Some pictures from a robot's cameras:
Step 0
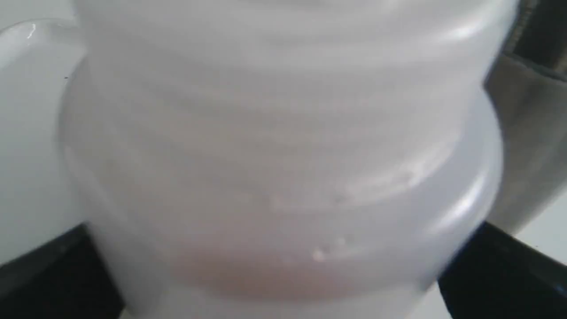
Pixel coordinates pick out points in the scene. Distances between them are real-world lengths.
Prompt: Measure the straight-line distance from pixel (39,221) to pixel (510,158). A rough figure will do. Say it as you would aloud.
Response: twenty-one centimetres

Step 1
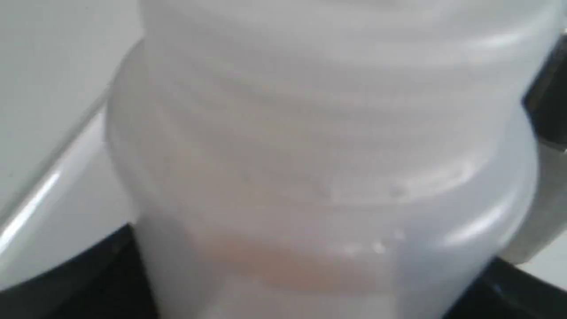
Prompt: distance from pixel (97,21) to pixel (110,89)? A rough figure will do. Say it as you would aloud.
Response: thirteen centimetres

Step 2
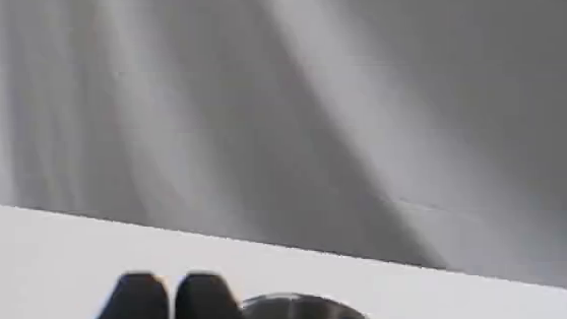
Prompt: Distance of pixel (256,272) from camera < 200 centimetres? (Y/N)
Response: Y

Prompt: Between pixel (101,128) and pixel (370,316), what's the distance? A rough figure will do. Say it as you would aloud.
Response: fifty-four centimetres

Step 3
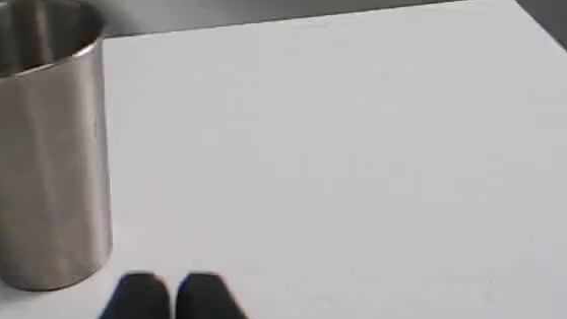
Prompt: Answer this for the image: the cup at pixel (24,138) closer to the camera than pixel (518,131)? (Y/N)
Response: Y

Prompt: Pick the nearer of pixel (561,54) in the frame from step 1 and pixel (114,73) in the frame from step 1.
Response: pixel (561,54) in the frame from step 1

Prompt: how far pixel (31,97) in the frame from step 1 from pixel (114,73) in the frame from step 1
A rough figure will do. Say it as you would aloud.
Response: eight centimetres

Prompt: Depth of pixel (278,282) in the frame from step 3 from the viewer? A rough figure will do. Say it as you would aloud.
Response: forty-four centimetres

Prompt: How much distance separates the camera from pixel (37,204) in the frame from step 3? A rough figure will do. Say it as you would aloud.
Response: forty-one centimetres

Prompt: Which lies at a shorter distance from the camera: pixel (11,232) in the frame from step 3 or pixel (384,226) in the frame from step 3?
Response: pixel (11,232) in the frame from step 3

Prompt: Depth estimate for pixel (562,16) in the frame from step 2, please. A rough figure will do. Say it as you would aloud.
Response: ninety-nine centimetres

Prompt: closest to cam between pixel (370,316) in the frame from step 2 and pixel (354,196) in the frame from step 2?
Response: pixel (370,316) in the frame from step 2

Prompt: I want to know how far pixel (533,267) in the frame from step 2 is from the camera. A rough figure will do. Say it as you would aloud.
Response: one hundred twelve centimetres

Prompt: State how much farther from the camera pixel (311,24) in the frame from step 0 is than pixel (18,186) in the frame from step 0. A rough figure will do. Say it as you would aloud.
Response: twelve centimetres

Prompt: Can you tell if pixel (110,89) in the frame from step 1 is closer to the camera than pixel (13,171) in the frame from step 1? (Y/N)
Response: N

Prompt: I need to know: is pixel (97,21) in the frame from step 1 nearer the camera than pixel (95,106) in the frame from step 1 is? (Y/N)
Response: N

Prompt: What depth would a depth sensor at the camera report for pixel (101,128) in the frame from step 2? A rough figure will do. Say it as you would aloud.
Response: one hundred twelve centimetres

